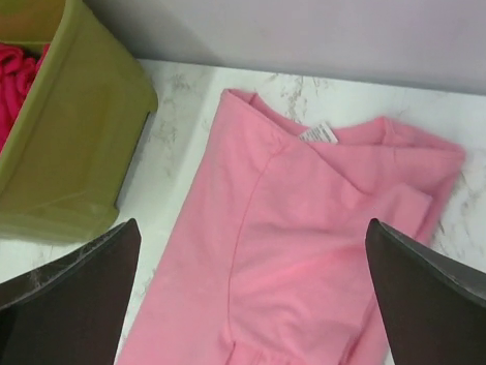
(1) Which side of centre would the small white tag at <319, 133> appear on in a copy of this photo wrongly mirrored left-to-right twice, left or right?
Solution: Right.
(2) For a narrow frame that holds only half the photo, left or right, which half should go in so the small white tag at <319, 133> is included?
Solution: Right.
